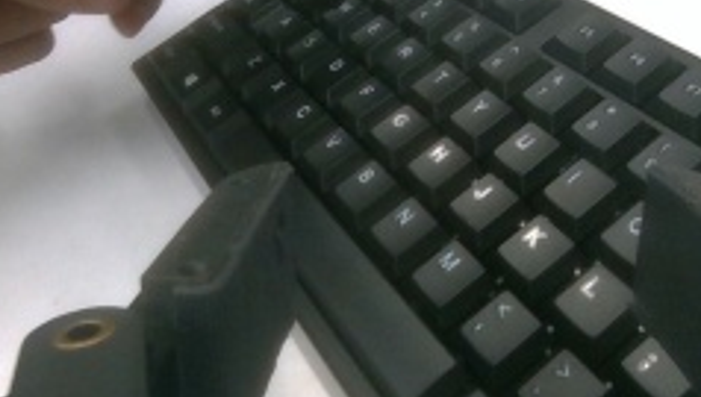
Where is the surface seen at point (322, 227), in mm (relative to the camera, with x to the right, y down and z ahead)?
(-7, 8, 176)

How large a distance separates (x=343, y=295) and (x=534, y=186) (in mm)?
55

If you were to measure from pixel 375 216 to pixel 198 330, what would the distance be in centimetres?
10.7

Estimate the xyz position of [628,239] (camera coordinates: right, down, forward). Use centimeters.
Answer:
(6.3, 0.9, 14.0)

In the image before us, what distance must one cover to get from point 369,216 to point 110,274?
0.095 meters

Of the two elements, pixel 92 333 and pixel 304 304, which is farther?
pixel 304 304

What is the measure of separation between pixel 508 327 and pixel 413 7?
124mm

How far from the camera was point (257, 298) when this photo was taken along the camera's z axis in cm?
8.0

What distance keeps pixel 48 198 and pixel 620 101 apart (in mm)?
205

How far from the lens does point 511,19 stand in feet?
0.645

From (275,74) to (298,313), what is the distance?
0.090 m

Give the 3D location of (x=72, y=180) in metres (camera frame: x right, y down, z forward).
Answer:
(-0.104, -0.007, 0.252)

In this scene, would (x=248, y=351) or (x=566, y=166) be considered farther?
(x=566, y=166)

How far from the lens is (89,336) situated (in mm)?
69

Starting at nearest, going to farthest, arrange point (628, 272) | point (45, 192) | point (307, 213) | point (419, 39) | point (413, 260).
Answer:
point (628, 272) → point (413, 260) → point (307, 213) → point (419, 39) → point (45, 192)

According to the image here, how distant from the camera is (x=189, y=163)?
0.236 metres

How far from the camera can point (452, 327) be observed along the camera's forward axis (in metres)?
0.147

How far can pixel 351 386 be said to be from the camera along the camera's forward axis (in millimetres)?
150

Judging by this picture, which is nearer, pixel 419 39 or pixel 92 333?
pixel 92 333

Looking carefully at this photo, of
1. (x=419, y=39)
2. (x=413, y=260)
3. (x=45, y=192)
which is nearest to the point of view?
(x=413, y=260)

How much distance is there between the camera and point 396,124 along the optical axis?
0.185 meters

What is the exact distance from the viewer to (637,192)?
0.148 meters

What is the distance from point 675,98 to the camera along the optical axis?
6.13 inches
